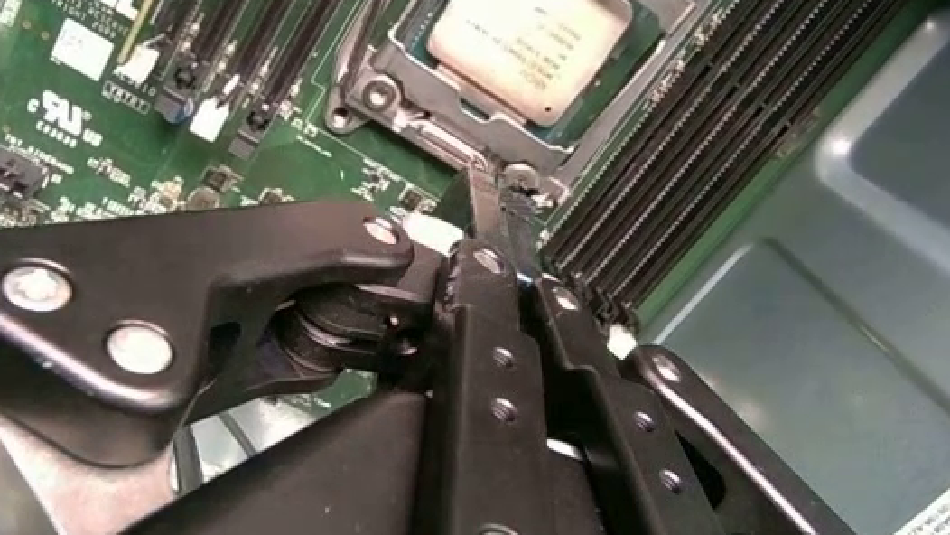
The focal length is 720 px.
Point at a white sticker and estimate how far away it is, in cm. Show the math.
Pixel: (85, 51)
Opposite edges: (59, 38), (107, 62)
Size in the image = √((107 - 59)² + (62 - 38)²) = 54 px
Physical size ≈ 1.3 cm
Distance = focal length · physical size / size in the image = 720 · 1.3 / 54 = 17.3 cm
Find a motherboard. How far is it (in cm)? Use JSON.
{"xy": [118, 18], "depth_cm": 18.4}
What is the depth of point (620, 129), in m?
0.20
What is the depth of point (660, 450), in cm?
9.0
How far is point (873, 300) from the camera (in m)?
0.17
